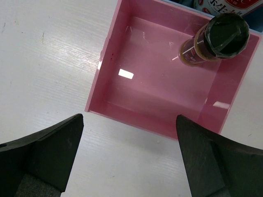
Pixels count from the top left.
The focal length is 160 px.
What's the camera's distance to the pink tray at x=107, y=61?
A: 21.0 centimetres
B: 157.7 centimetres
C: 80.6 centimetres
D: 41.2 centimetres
A
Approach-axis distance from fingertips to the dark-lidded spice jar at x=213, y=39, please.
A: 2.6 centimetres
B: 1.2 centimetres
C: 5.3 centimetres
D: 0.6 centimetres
C
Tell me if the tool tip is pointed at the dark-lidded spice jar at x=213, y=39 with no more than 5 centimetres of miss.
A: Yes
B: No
B
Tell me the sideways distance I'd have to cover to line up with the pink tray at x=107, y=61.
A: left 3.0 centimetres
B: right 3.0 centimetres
A
